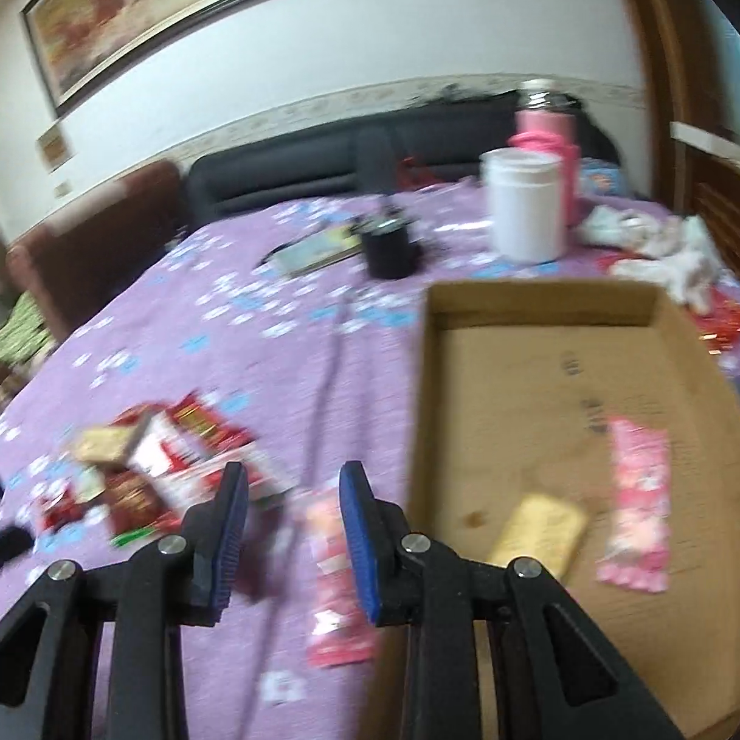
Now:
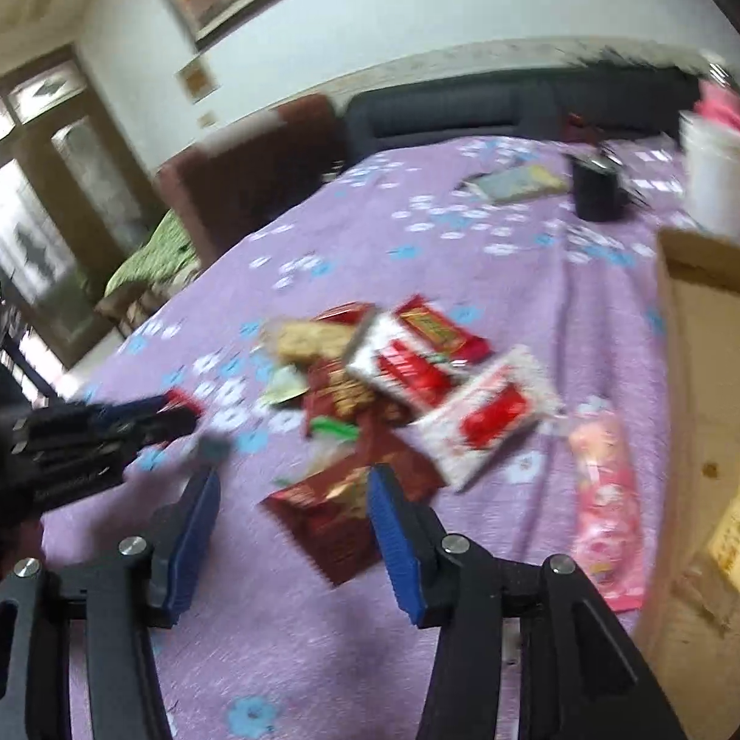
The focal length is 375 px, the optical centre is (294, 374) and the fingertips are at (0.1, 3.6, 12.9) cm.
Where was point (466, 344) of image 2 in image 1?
[225, 437]
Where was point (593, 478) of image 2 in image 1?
[324, 551]
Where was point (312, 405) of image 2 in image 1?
[110, 502]
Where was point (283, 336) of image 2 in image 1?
[84, 442]
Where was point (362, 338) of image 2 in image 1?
[137, 441]
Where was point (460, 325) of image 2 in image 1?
[226, 416]
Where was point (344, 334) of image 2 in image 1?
[131, 436]
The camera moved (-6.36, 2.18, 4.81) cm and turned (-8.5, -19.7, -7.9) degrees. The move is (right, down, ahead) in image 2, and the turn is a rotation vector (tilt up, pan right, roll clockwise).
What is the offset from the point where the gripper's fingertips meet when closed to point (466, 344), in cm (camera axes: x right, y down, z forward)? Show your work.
In image 1: (225, 437)
Lens distortion: too large to triangulate
Estimated depth: about 20.4 cm
Right of the camera: about 10.2 cm
Down from the camera: about -1.8 cm
Offset = (right, down, depth) - fingertips = (10.2, -1.8, 20.4) - (0.1, 3.6, 12.9) = (10.1, -5.4, 7.5) cm
If I closed now, would that point be between the fingertips? no
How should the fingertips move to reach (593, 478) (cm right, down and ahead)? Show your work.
In image 1: (324, 551)
Lens distortion: too large to triangulate
Estimated depth: about 10.9 cm
Right of the camera: about 11.9 cm
Down from the camera: about 4.2 cm
Offset = (right, down, depth) - fingertips = (11.9, 4.2, 10.9) - (0.1, 3.6, 12.9) = (11.8, 0.6, -2.0) cm
If I closed now, would that point be between the fingertips? no
